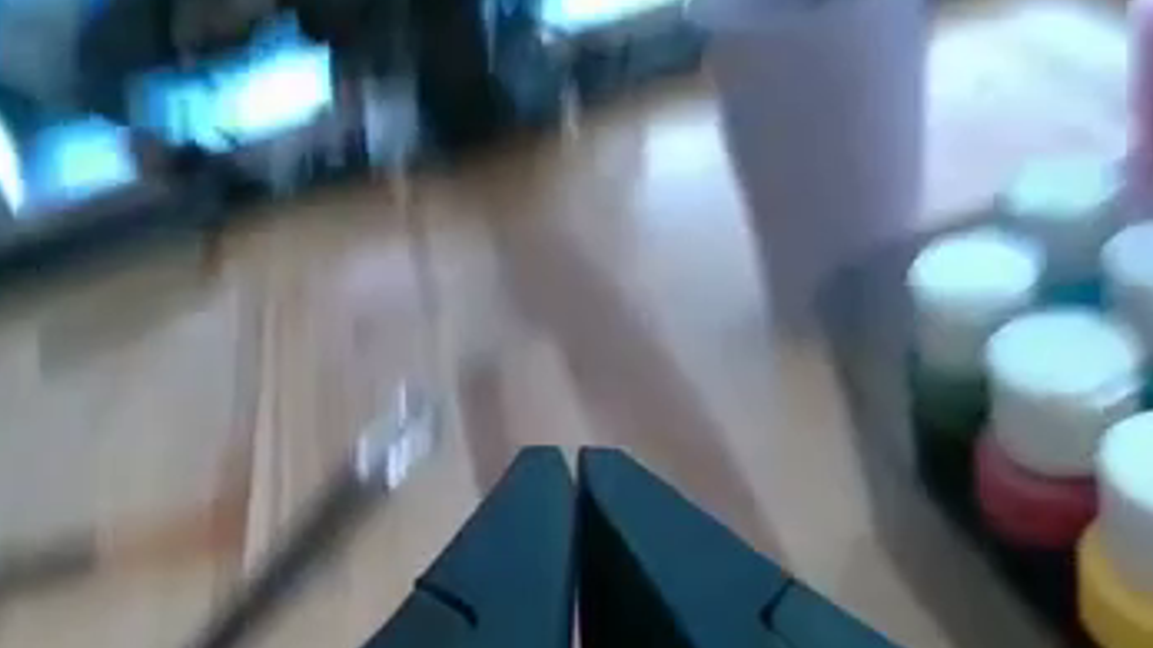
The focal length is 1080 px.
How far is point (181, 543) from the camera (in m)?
0.407
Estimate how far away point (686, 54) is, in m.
0.647
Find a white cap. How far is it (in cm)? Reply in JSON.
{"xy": [1064, 353], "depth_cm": 20.5}
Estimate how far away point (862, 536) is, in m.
0.316
